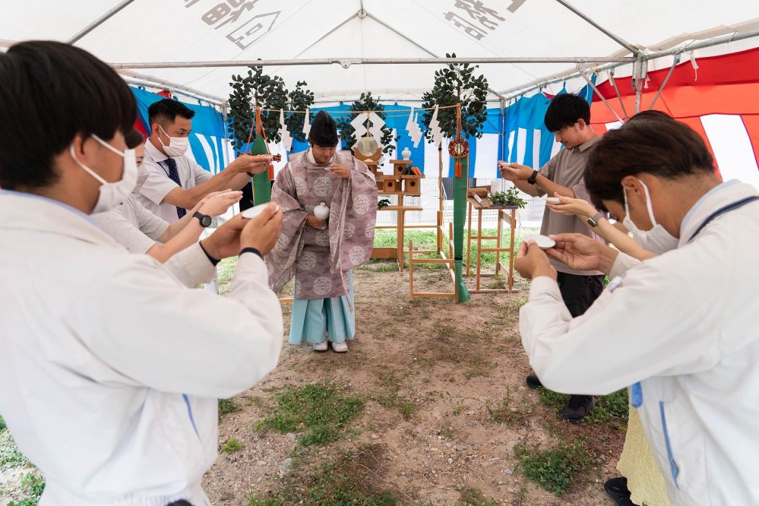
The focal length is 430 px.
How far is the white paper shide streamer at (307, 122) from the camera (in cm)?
473.4
